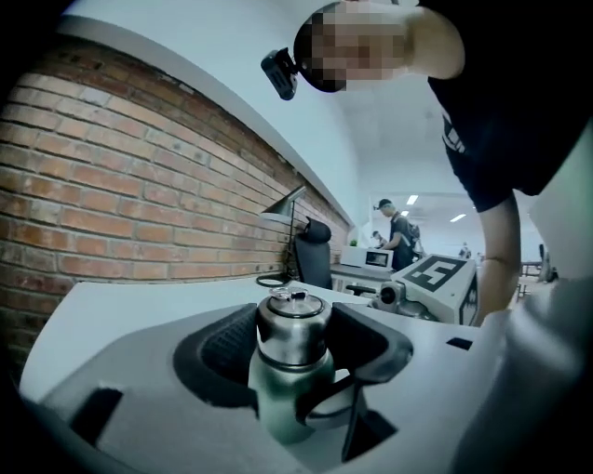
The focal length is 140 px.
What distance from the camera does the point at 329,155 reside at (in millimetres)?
1139

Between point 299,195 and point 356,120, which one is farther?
point 356,120

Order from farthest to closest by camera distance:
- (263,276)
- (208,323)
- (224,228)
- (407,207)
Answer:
(407,207)
(263,276)
(224,228)
(208,323)

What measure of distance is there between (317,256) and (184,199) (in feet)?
2.941

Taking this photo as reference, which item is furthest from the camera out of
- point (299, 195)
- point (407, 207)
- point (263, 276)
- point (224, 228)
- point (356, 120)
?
point (407, 207)

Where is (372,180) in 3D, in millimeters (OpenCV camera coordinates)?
(1569, -1162, 2559)

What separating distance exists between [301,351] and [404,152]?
365.7 centimetres

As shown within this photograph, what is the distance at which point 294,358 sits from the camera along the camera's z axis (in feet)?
0.247

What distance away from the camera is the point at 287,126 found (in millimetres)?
613

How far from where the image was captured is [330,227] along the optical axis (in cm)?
170.0

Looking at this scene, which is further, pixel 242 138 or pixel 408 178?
pixel 408 178

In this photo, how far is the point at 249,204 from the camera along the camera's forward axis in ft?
2.104

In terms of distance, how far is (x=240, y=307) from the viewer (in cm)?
8.6

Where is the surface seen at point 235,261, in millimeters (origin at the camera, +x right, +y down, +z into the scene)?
(-273, 110, 591)

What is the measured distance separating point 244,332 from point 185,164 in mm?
557

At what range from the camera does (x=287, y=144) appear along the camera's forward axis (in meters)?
0.643

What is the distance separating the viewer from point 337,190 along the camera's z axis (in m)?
1.371

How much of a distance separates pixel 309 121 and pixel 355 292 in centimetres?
140.7

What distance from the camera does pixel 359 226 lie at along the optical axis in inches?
102.92

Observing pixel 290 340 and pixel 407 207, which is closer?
pixel 290 340

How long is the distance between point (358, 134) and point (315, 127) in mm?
2059

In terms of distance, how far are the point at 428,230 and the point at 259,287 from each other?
164.98 inches

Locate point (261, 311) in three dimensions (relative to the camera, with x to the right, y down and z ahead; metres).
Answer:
(-0.024, 0.050, 0.086)
